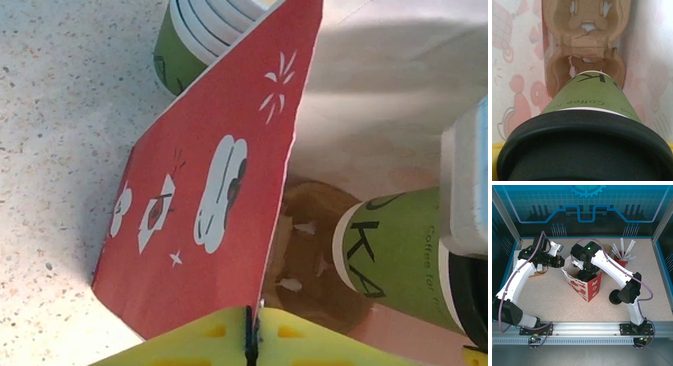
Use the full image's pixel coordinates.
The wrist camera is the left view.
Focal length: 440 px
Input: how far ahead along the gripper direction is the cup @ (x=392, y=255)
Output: About 10.6 cm along the axis.
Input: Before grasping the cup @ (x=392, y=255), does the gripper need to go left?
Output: Nope
